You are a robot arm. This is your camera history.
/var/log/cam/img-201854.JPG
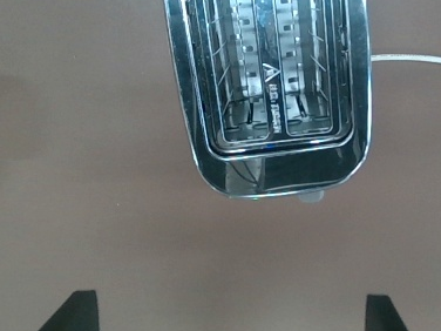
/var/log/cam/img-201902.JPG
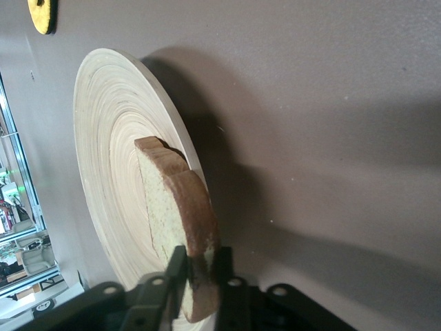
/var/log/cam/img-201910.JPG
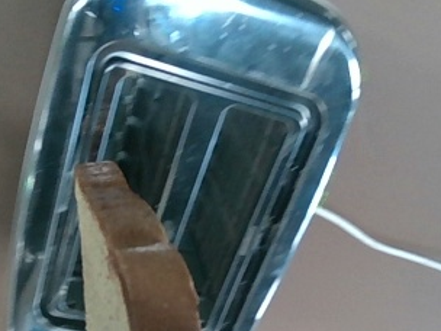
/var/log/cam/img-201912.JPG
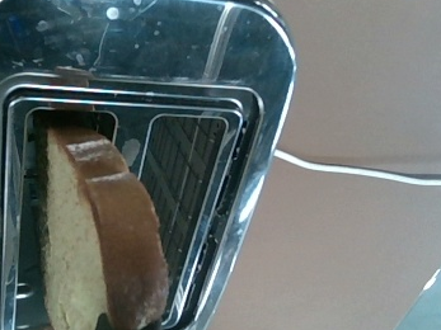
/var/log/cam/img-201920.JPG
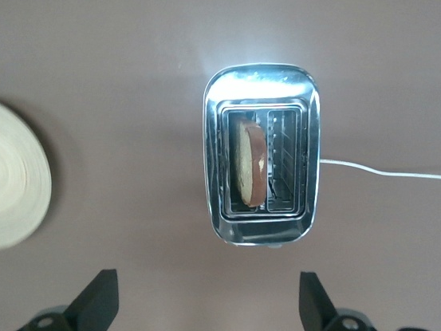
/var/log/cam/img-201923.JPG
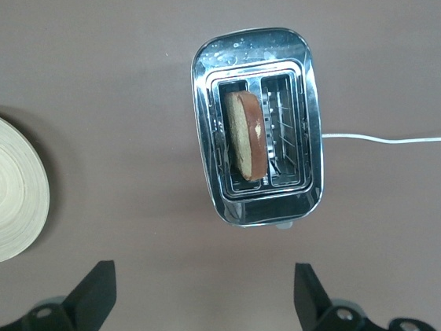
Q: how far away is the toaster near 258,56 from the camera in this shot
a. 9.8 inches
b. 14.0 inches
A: b
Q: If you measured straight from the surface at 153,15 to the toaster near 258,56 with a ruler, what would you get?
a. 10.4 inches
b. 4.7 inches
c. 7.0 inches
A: a
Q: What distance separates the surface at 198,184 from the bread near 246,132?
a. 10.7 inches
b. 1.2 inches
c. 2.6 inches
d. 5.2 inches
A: a
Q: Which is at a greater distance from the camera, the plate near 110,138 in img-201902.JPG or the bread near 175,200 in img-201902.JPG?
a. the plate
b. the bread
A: a
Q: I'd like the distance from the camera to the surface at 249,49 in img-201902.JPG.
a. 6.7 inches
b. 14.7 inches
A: a
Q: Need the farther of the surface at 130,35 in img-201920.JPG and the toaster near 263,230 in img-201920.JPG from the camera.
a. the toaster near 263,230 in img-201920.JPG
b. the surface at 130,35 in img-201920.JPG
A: b
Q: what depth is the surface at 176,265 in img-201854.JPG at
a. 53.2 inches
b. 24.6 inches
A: b
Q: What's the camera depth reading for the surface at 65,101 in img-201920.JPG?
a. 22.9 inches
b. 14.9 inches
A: a
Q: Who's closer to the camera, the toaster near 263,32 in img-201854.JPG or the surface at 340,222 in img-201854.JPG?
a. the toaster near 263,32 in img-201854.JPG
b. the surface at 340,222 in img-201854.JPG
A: a
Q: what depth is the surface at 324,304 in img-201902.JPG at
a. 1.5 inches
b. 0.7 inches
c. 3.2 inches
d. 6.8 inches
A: d
